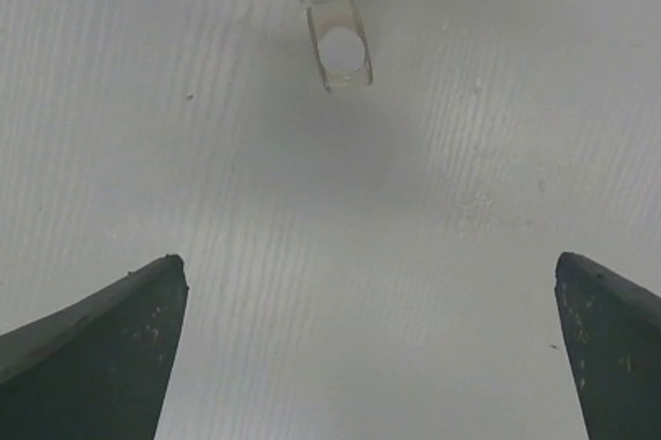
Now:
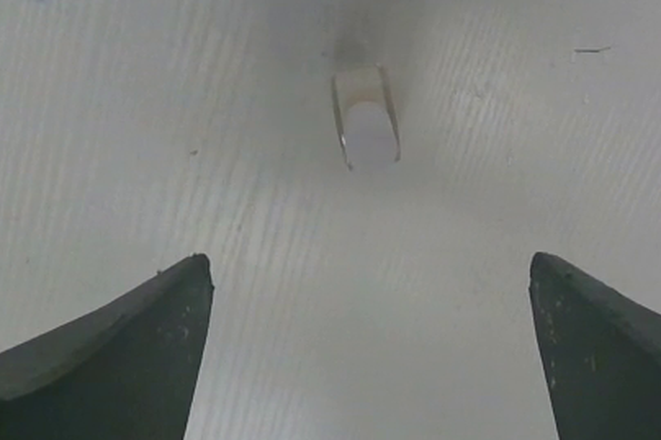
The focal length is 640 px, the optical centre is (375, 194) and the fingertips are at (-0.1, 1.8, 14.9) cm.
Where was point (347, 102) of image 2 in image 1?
[323, 31]
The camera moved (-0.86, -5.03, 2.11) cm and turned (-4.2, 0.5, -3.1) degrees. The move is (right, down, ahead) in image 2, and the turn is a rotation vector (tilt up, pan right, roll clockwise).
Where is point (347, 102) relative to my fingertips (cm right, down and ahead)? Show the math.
Match in image 1: (323, 31)
Lens distortion: small
With the camera's turn undone = (323, 31) rotated by (4.2, -0.5, 3.1) degrees = (327, -23)
Disparity in y = -23 - 102 = -125 px
Pixels from centre = -23 - 194 = -217 px
Depth = (focal length * move down - pixels from centre * move ahead) / disparity = (640 * (-5.03) - (-217) * 2.11) / (-125) = (-3219.2 - (-457.87)) / (-125) = -2761.33 / (-125) = 22.1 cm
Right of the camera = (x - centre x) * depth / focal length = (347 - 375) * 22.1 / 640 = -1.0 cm
Down from the camera = (y - centre y) * depth / focal length = (102 - 194) * 22.1 / 640 = -3.2 cm
From the fingertips = (right, down, depth) - fingertips = (-1.0, -3.2, 22.1) - (-0.1, 1.8, 14.9) = (-0.9, -5.0, 7.2) cm
Would closing now pinch that exact spot? no
